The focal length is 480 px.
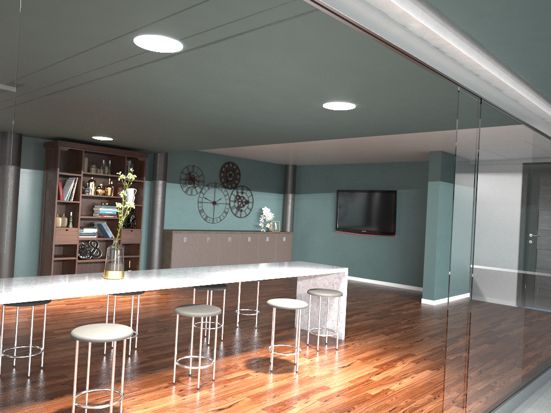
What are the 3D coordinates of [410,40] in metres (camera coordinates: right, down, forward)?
(0.55, -0.68, 1.94)

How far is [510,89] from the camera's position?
8.84 ft

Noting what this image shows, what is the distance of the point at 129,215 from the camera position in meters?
7.35

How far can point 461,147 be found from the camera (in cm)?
243

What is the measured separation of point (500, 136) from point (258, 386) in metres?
2.24

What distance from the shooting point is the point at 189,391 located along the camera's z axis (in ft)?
10.2

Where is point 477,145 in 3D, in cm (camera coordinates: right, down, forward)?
(109, -33, 257)

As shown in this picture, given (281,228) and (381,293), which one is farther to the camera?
(281,228)

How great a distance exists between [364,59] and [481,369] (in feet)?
6.04

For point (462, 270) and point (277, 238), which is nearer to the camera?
point (462, 270)

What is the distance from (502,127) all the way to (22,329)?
428 centimetres

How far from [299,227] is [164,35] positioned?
25.8 ft

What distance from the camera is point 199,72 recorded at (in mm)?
2926

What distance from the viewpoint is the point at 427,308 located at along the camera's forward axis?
6561mm

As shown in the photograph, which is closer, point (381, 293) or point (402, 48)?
point (402, 48)

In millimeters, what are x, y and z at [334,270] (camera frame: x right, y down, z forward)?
(563, 604, 4519)

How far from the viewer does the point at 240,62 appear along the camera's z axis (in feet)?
8.76

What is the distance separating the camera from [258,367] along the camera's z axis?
3682 millimetres

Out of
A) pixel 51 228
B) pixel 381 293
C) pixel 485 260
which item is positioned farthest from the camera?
pixel 381 293

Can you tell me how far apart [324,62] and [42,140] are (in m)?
5.24

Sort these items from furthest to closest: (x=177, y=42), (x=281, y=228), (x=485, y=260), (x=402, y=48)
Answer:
(x=281, y=228) > (x=485, y=260) > (x=177, y=42) > (x=402, y=48)

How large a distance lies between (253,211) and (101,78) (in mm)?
6442

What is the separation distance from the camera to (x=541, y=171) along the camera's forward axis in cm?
347
